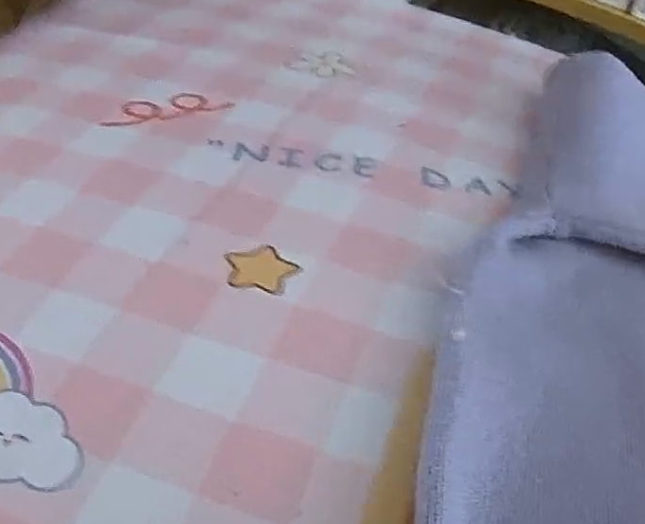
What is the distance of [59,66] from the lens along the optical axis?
362 millimetres

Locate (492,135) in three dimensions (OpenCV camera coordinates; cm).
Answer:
(8.5, -6.6, 35.2)

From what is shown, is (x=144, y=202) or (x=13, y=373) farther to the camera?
(x=144, y=202)

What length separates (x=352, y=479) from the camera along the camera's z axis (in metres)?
0.183

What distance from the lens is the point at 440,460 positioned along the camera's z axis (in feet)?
0.572

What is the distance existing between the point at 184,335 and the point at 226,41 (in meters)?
0.243

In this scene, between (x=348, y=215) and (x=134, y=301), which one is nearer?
(x=134, y=301)

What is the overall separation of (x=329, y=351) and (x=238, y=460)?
5.0 cm

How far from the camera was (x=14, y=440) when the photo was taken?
0.590 feet

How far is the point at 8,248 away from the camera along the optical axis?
0.241m

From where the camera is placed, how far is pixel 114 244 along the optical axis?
0.815 feet

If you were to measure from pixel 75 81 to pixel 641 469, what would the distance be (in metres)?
0.319

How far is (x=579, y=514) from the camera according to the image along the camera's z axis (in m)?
0.165

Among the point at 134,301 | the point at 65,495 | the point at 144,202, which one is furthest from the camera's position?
the point at 144,202

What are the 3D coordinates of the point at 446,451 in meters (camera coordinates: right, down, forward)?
(0.032, 0.049, 0.177)

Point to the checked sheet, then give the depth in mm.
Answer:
(60,221), 256 mm

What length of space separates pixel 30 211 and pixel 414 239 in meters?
0.150

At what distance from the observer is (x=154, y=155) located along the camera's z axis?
29.7 centimetres
